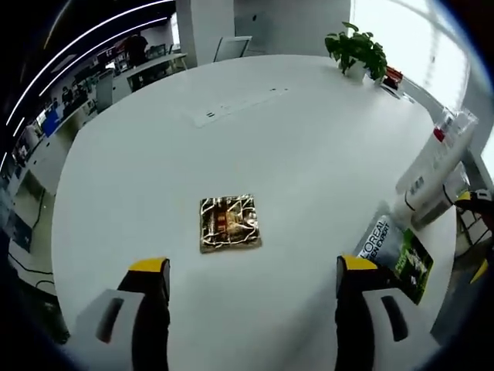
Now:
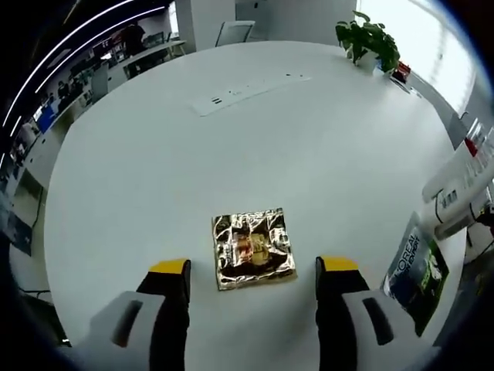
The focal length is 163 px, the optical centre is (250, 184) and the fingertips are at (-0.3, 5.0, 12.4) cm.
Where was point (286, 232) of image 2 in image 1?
[255, 211]
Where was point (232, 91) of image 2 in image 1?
[224, 106]
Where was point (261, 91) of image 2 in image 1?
[253, 104]
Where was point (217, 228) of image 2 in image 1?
[204, 206]
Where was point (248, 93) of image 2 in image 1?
[240, 106]
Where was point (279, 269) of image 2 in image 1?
[248, 237]
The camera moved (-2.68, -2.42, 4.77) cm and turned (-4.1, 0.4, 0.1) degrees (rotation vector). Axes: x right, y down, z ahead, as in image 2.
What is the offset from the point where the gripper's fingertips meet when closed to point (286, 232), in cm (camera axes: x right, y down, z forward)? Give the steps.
In image 1: (255, 211)
Lens distortion: small
With the camera's turn undone = (255, 211) rotated by (4.1, -0.4, -0.1) degrees = (254, 199)
Shift in y = 199 - 232 = -33 px
Pixels from centre = 199 - 184 = 15 px
Depth = (focal length * move down - pixels from centre * move ahead) / shift = (163 * (-2.42) - 15 * 4.77) / (-33) = (-394.46 - 71.55) / (-33) = -466.01 / (-33) = 14.1 cm
Right of the camera ≈ 3.2 cm
Down from the camera ≈ 4.3 cm
Offset = (right, down, depth) - fingertips = (3.2, 4.3, 14.1) - (-0.3, 5.0, 12.4) = (3.5, -0.7, 1.7) cm
Between the fingers? no
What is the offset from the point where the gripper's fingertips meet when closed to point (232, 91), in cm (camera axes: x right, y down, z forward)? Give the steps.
In image 1: (224, 106)
Lens distortion: too large to triangulate
Depth by eye ≈ 26.8 cm
Right of the camera ≈ -3.4 cm
Down from the camera ≈ -17.3 cm
Offset = (right, down, depth) - fingertips = (-3.4, -17.3, 26.8) - (-0.3, 5.0, 12.4) = (-3.1, -22.3, 14.4) cm
Between the fingers? no
